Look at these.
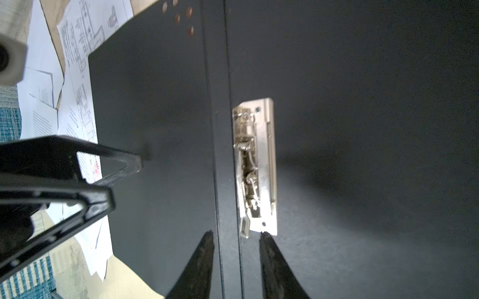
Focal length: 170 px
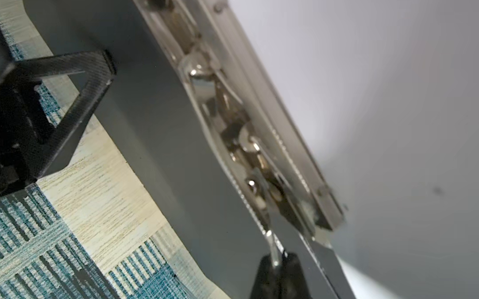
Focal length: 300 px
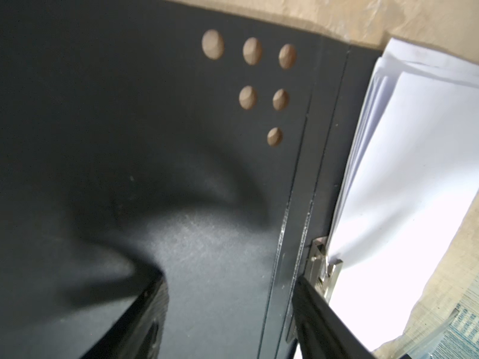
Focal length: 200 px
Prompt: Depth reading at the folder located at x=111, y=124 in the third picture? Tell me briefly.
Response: I'd say 6.0 cm.

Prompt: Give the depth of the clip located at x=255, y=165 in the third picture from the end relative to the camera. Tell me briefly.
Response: 13.6 cm or so.

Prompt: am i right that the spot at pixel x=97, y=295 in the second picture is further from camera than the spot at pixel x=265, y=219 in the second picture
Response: yep

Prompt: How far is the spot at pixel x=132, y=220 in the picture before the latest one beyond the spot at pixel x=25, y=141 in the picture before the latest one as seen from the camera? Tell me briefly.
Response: 53.1 cm, approximately.

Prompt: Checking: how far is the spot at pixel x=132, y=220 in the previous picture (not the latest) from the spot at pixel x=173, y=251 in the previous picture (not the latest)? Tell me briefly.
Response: Roughly 11.9 cm.

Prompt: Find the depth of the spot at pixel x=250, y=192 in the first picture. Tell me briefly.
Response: 14.2 cm or so.

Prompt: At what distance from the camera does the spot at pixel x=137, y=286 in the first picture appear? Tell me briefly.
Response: It's 26.0 cm away.

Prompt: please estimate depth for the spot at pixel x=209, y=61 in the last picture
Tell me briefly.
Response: The spot at pixel x=209, y=61 in the last picture sits about 6.4 cm away.

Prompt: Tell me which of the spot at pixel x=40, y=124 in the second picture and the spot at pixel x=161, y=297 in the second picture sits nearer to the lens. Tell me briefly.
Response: The spot at pixel x=40, y=124 in the second picture is closer.

